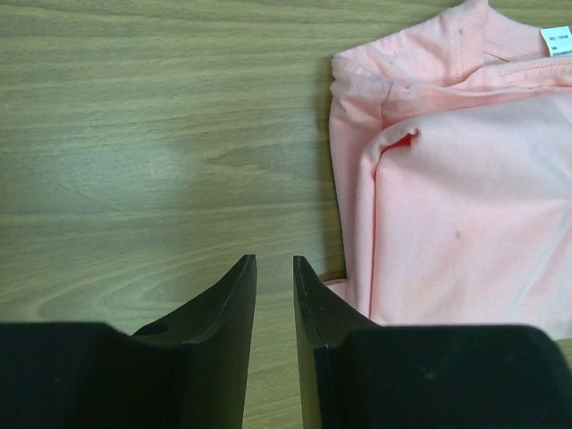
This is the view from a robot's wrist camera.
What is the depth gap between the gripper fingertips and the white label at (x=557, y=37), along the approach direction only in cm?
16.4 cm
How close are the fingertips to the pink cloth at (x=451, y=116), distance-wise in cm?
13.2 cm
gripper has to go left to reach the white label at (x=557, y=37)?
nope
